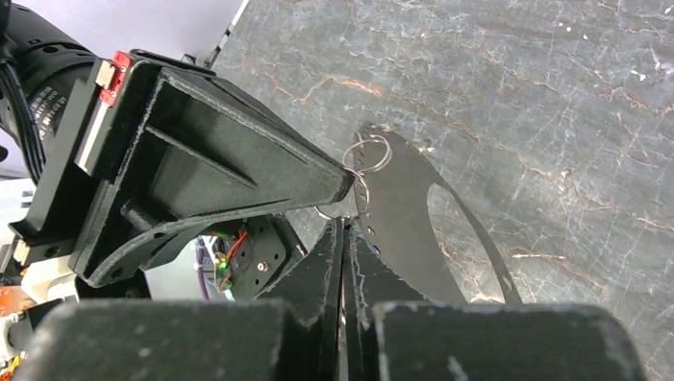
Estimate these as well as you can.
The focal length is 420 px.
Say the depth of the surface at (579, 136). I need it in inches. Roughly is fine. 11
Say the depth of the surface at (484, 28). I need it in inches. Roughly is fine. 13
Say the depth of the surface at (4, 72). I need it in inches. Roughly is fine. 7
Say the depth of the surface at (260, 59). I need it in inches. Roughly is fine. 21
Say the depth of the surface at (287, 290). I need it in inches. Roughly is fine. 3
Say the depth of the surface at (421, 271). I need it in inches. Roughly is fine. 13
